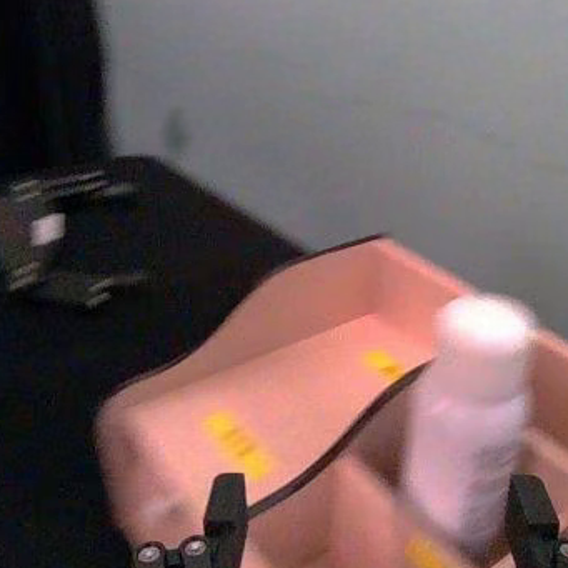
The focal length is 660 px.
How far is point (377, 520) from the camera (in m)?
0.277
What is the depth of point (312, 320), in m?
0.404
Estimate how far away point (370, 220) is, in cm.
60.2
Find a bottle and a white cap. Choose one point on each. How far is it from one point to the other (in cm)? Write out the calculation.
Bottle: pixel (472, 403), depth ~ 23.4 cm
White cap: pixel (487, 332), depth ~ 22.6 cm
Difference across the image ~ 2.6 cm
Depth difference = 23.4 - 22.6 = 0.8 cm
Straight-line distance = sqrt(difference across the image**2 + depth difference**2) = sqrt(2.6**2 + 0.8**2) = 2.7 cm
